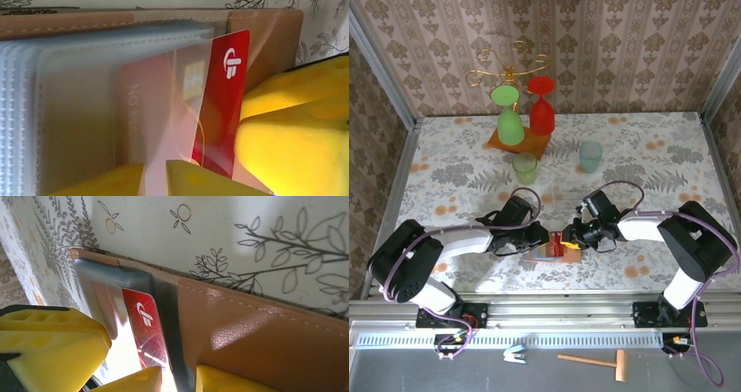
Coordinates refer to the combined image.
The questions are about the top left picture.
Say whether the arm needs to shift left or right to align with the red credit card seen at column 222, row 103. Right
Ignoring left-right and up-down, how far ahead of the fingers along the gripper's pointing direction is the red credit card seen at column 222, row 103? 0.025 m
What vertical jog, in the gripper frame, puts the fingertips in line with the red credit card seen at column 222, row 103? Up: 0.007 m
